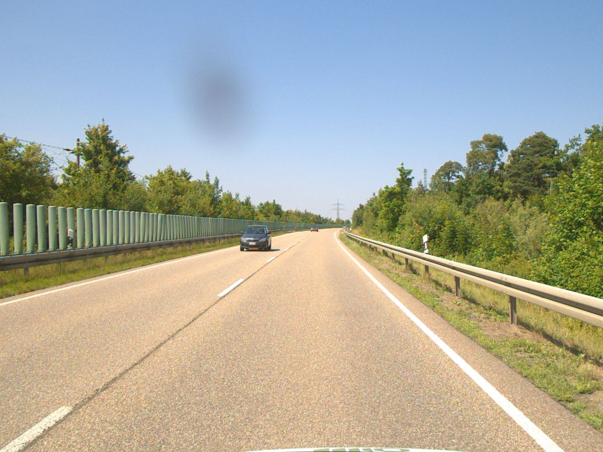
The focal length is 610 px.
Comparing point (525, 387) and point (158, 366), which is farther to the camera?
point (158, 366)

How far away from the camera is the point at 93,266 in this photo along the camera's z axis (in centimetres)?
1967

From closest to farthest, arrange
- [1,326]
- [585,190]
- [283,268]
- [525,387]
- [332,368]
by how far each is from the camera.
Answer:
1. [525,387]
2. [332,368]
3. [1,326]
4. [585,190]
5. [283,268]

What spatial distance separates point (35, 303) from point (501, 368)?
897 cm

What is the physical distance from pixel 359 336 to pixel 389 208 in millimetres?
44978

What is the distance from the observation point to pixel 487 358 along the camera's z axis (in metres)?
7.19

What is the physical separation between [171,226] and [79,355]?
2446 cm

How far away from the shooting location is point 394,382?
6046mm

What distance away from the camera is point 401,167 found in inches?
2076

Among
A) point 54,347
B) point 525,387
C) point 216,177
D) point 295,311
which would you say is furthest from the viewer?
point 216,177

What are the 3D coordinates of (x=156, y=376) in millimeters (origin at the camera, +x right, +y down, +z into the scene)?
(-1476, 1458, 6273)

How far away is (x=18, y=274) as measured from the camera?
15.7 metres

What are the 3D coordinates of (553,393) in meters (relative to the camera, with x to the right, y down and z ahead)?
(2.43, 1.53, 5.76)

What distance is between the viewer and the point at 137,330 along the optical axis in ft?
29.2

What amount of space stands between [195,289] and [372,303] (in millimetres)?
4577

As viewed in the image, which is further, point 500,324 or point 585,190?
point 585,190

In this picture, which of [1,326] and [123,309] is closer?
[1,326]

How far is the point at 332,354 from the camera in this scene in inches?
288

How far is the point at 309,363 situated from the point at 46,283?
10.1m

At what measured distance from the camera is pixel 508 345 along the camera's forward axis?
319 inches

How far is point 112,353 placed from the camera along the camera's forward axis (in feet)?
24.2

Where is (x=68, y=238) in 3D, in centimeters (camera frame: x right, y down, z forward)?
(-693, 36, 1845)

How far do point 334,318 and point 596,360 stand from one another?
4.13 m
